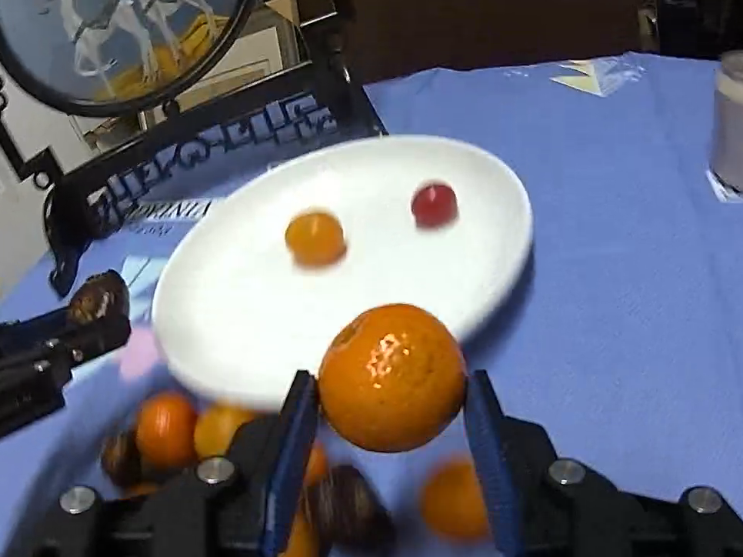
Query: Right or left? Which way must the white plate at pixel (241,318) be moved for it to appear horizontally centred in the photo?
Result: right
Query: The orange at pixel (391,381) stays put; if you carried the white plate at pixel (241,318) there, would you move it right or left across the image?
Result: right
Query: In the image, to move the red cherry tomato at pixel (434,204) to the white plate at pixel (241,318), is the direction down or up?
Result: down
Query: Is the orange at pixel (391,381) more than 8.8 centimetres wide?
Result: no
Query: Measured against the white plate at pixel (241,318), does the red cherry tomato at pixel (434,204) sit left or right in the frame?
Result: right
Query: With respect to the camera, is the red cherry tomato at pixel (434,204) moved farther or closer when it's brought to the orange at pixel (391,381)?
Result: closer
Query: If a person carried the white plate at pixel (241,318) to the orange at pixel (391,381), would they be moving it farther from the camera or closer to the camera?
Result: closer
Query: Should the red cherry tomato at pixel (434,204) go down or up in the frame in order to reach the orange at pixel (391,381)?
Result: down
